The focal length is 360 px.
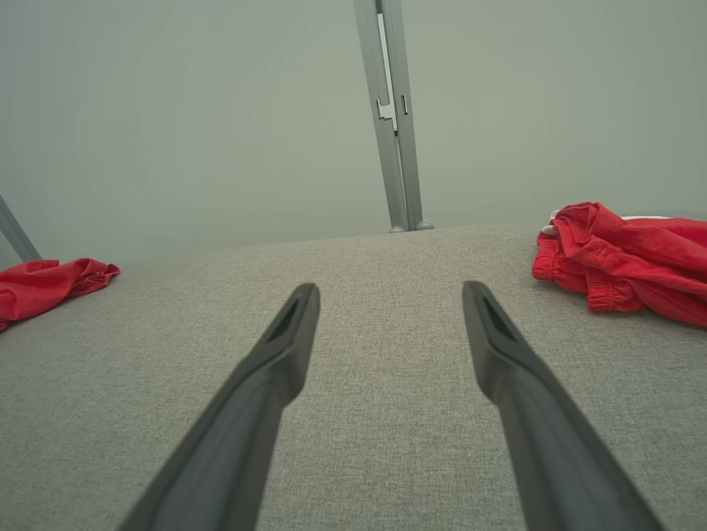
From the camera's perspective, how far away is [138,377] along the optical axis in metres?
0.296

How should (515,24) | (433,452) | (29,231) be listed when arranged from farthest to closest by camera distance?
(29,231)
(515,24)
(433,452)

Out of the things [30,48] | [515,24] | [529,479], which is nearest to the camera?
[529,479]

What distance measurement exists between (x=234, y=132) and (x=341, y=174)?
0.213 m

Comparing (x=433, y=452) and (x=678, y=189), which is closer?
(x=433, y=452)

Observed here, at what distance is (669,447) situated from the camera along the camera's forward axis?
174 mm

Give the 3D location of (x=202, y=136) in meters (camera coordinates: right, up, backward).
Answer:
(-0.286, 0.246, -0.701)

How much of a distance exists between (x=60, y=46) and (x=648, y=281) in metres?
0.929

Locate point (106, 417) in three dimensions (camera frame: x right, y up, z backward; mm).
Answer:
(-178, -110, -267)

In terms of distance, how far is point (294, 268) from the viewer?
0.406 metres

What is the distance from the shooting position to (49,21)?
0.628 metres

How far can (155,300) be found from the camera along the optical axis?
15.83 inches

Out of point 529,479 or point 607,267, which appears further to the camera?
point 607,267

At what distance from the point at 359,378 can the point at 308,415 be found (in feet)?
0.134

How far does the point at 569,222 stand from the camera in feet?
0.976

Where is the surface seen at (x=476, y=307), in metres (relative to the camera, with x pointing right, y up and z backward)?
(0.033, -0.011, -0.096)

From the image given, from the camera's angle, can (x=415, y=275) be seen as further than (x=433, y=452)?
Yes

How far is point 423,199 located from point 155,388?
0.566m

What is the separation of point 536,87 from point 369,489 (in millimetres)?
647

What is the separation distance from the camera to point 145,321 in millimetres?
366

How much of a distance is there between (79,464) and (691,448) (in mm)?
361

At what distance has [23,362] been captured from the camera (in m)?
0.349

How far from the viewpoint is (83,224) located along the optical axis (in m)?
0.841
